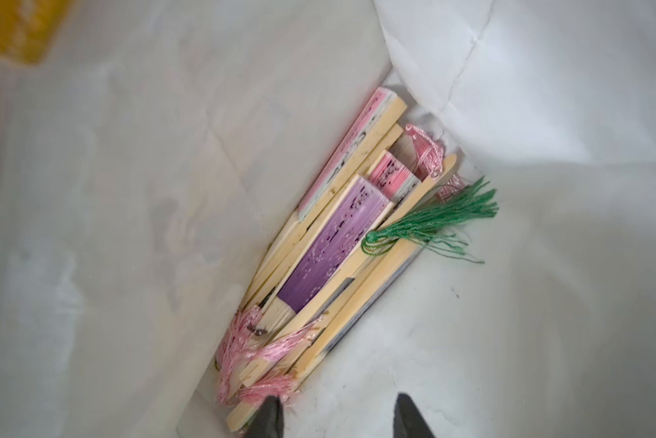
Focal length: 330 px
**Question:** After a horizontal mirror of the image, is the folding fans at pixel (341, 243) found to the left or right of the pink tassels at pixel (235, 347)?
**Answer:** left

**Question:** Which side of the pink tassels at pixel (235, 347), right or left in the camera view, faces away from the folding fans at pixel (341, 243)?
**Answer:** left

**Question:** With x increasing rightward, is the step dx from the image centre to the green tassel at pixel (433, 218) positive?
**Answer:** yes

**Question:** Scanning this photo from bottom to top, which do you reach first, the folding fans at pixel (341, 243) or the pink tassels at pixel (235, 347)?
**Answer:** the pink tassels

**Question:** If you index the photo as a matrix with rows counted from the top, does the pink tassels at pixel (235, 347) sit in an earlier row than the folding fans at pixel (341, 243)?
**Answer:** no

